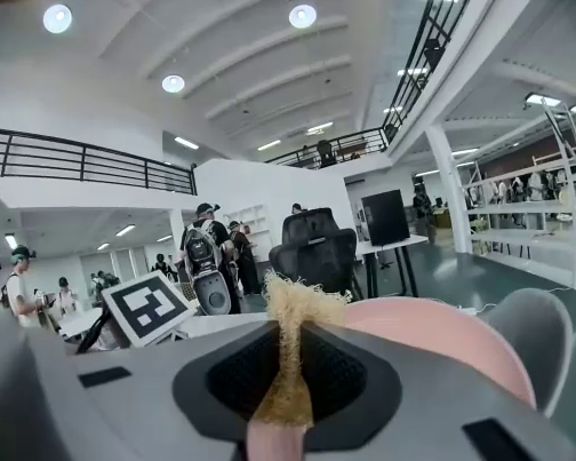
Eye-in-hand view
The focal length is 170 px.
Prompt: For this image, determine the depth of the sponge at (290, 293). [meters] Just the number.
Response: 0.11

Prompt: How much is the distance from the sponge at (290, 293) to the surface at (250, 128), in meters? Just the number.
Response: 7.26

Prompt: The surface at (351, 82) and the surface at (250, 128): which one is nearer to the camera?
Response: surface at (351, 82)

